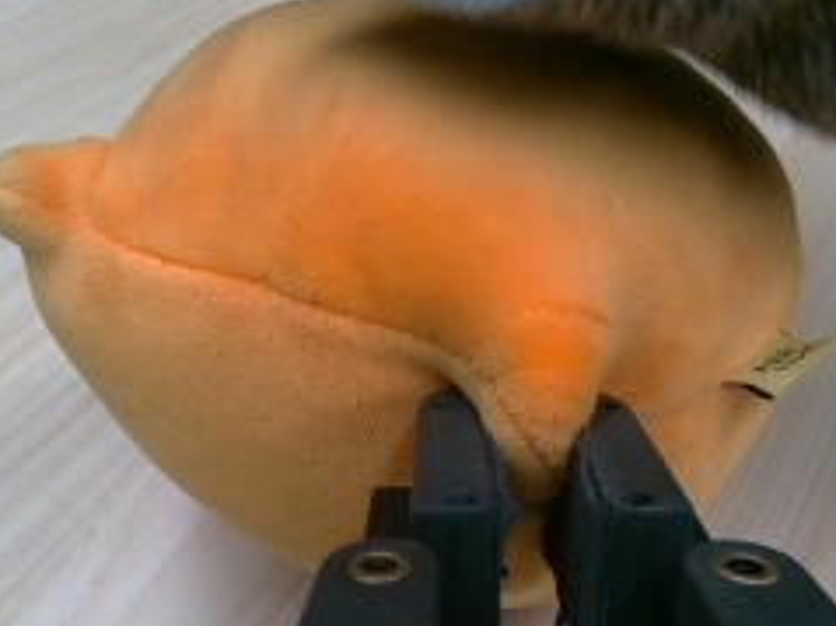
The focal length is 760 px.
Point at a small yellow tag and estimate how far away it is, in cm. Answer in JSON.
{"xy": [792, 354], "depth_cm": 12.3}
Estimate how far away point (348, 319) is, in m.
0.096
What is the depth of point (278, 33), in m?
0.102
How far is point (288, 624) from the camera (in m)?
0.161
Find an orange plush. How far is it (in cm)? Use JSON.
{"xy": [407, 204], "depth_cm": 9.3}
